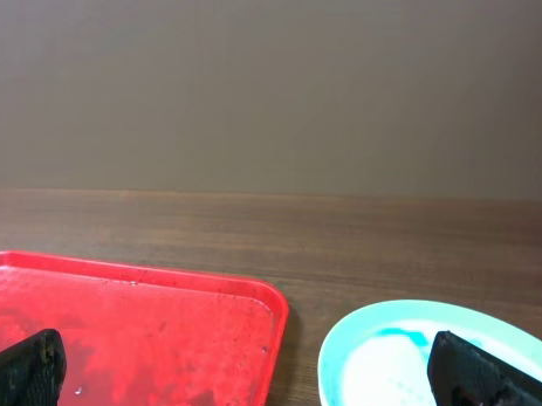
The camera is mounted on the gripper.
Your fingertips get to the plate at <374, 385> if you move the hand 9.5cm right, 17.0cm down and 13.4cm forward.
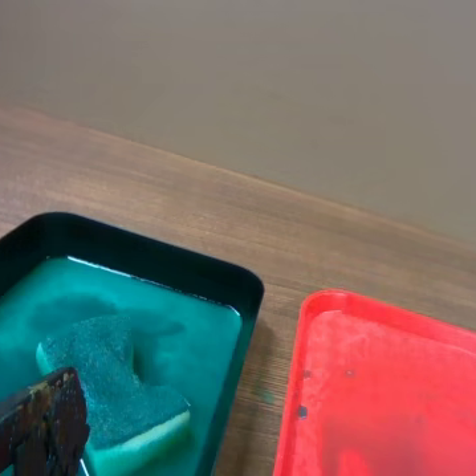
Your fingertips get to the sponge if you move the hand 8.6cm left, 11.2cm down and 9.0cm forward.
